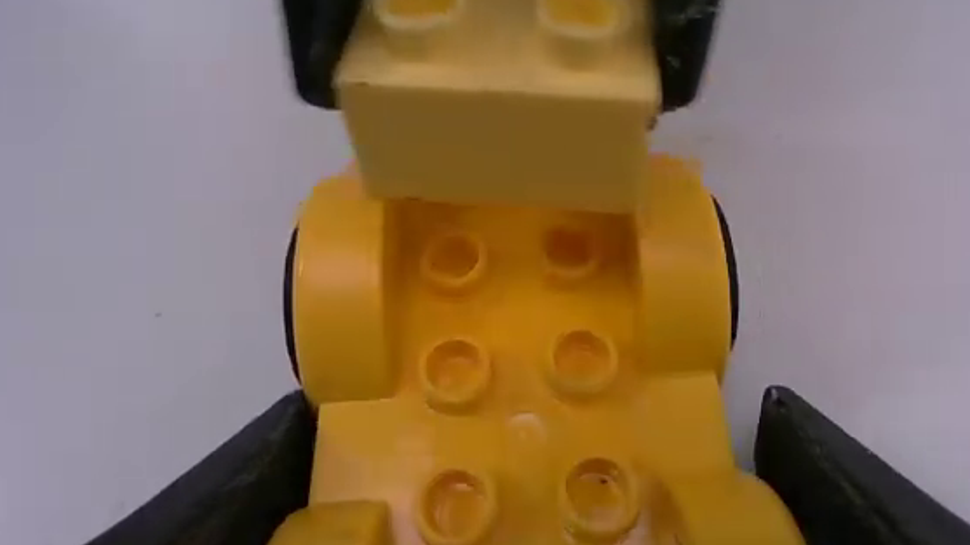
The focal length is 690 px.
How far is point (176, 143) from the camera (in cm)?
14.1
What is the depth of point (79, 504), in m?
0.099
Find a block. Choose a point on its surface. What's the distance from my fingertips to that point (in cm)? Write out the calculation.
Where the fingertips would meet: at (543, 430), depth ≈ 9.5 cm
Block: at (500, 131), depth ≈ 7.2 cm
Ahead = object depth - fingertip depth = 7.2 - 9.5 = -2.3 cm
Right of the fingertips ≈ -0.5 cm
Down from the fingertips ≈ -4.0 cm
Straight-line distance = √(ahead² + right² + down²) = √((-2.3)² + (-0.5)² + (-4.0)²) = 4.6 cm
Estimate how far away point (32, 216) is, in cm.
13.0
